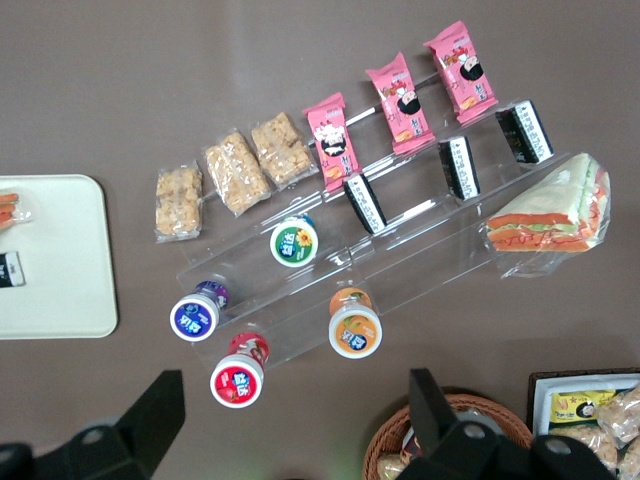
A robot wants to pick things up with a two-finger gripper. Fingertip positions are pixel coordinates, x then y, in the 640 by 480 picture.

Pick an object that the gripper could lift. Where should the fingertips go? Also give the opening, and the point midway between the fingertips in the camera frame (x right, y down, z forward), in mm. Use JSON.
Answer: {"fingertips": [[345, 211], [381, 193]], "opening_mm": 51, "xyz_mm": [50, -48, 493]}

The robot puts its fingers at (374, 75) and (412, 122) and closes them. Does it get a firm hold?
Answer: No

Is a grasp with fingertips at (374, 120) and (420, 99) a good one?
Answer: Yes

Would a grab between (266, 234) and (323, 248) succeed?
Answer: Yes

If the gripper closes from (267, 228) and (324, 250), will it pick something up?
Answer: Yes

